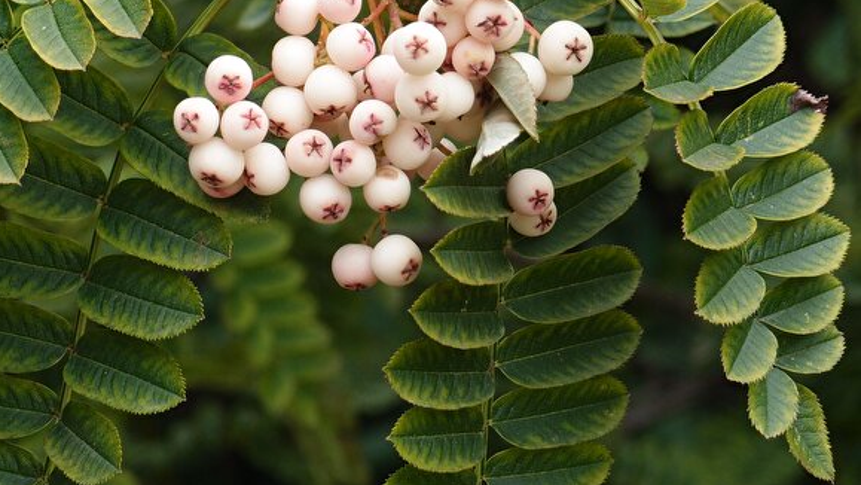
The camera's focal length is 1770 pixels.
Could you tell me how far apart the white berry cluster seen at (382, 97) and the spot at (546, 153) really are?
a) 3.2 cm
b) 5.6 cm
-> a
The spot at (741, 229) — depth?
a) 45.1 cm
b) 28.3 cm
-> b
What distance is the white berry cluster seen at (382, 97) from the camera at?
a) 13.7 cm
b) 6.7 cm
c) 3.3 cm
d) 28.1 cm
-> d
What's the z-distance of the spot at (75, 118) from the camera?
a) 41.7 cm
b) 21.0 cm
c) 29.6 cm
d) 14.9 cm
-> c
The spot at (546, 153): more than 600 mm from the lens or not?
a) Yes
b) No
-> b
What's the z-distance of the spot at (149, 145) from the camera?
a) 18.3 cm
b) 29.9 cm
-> b
